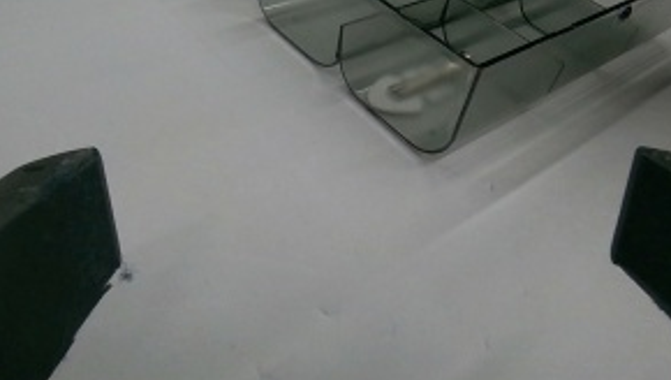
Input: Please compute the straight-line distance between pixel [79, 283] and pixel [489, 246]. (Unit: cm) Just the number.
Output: 12
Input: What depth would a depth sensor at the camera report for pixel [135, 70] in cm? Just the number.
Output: 20
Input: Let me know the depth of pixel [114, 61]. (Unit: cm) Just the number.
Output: 20
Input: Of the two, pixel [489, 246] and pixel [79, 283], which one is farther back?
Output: pixel [489, 246]
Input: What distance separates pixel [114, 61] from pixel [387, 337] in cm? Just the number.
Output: 15
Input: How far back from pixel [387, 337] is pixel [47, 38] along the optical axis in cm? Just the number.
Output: 7
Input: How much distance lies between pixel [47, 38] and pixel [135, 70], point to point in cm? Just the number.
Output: 4
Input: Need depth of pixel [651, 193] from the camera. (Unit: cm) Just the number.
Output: 7
